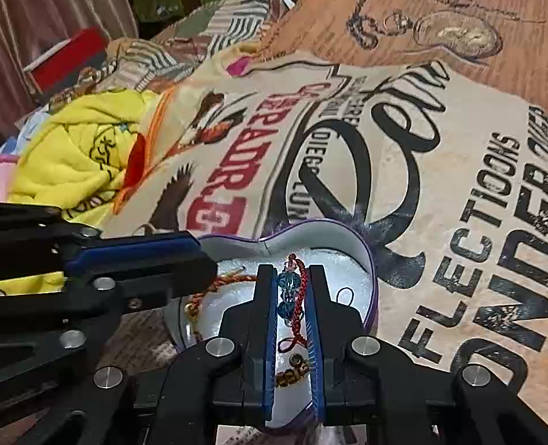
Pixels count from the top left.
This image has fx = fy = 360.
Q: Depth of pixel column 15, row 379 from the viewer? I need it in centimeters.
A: 6.6
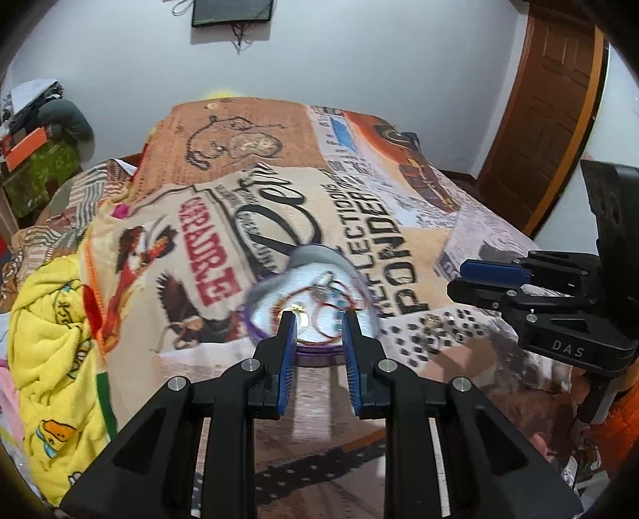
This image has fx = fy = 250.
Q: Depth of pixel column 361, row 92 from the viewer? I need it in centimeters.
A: 122.9
